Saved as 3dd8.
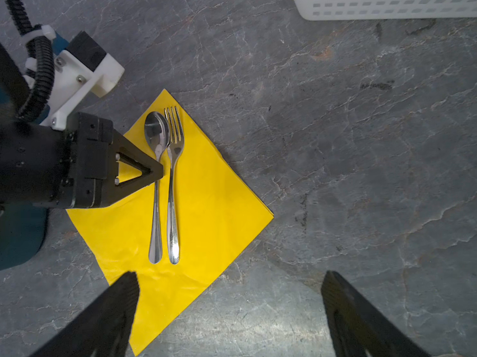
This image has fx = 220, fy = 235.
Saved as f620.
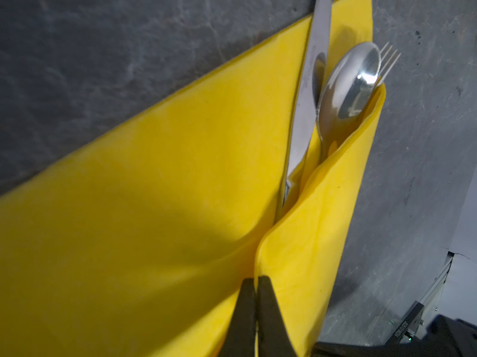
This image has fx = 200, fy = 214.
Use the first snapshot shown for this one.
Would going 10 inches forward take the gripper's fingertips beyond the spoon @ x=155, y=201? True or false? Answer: True
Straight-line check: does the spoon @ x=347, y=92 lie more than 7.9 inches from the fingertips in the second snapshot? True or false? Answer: False
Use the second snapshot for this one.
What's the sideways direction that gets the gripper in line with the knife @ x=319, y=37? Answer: Right
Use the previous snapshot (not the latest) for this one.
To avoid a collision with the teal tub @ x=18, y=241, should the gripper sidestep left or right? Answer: Right
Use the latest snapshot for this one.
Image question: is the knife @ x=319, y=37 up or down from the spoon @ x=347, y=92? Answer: Up
